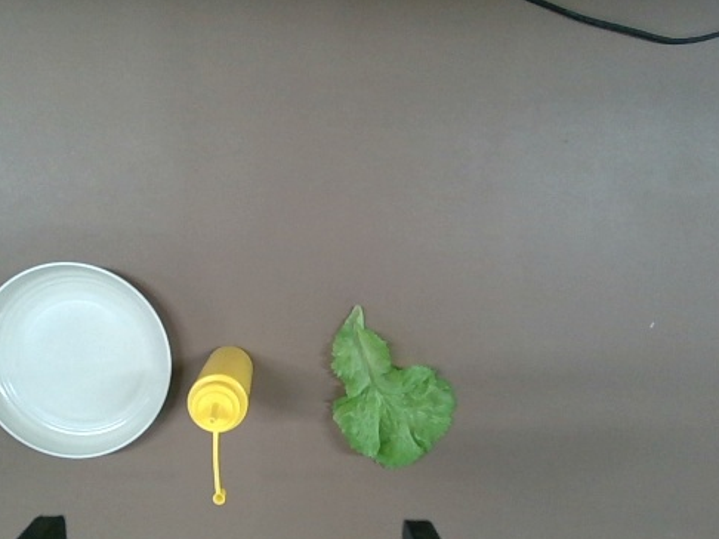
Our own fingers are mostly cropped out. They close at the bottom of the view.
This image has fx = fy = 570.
Give me the range from the camera to the yellow squeeze bottle. (in mm) No need to be exact. Tell me briefly.
Maybe 440 millimeters.
Which direction, left or right, aligns the end effector with the leaf? Tell me briefly.
Should be right.
how far left-right is the yellow squeeze bottle relative to the hand
(in mm) No need to be exact. Tell me briefly.
About 31 millimeters to the left, I think.
Need depth of the leaf from the camera. (in mm) No need to be exact. Tell me briefly.
I'd say 585 millimeters.
